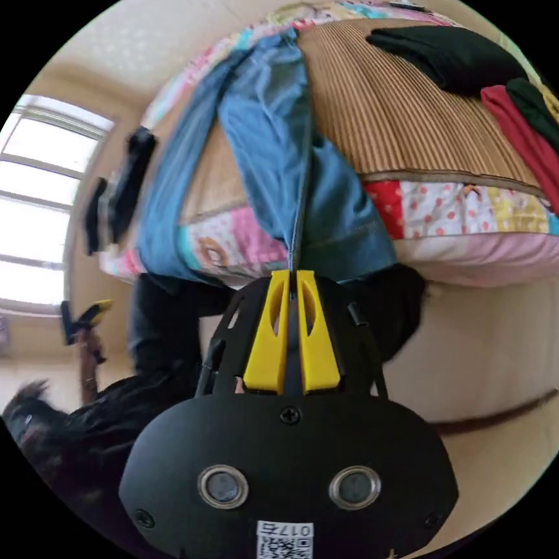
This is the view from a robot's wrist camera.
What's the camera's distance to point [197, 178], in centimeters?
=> The depth is 31.7 centimeters.
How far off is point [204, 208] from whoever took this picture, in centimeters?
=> About 28.5 centimeters.
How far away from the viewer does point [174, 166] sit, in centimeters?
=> Looks like 37.1 centimeters.
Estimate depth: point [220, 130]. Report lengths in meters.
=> About 0.305 meters from the camera.
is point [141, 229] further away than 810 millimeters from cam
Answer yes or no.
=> No
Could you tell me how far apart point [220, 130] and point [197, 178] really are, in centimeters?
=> I'd say 12.3 centimeters.
